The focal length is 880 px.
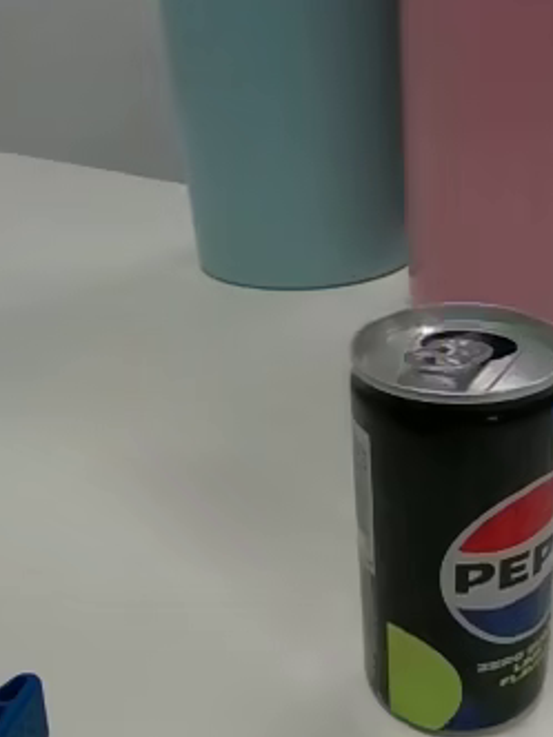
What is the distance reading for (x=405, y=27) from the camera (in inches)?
16.76

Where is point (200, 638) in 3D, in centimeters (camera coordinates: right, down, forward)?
(-2.3, 8.4, 26.8)

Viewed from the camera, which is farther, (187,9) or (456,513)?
(187,9)

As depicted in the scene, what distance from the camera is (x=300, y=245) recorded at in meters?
0.53

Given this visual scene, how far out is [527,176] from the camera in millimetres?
397

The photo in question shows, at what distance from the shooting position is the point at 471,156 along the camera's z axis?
40.8 centimetres

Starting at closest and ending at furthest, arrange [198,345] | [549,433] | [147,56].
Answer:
[549,433], [198,345], [147,56]

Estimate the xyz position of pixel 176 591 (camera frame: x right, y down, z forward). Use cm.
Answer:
(-3.3, 7.4, 29.0)

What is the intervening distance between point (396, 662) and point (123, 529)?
13.9cm

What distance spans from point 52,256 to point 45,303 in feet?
0.31

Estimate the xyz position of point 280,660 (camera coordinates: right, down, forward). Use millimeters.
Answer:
(1, 87, 255)

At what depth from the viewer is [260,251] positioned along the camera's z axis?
53.8cm

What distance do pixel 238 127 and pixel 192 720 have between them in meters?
0.36

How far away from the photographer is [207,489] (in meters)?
0.34

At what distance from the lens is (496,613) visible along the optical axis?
20.3cm

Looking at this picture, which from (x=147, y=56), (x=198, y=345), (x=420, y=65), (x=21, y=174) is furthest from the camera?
(x=147, y=56)

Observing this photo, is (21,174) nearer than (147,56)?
Yes

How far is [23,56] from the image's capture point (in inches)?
66.12

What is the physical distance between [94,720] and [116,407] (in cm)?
19.5

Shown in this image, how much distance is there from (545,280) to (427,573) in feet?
0.82

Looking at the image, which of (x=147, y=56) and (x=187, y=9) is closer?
(x=187, y=9)

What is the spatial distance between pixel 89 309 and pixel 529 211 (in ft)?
0.88

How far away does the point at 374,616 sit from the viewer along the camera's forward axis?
0.725 ft
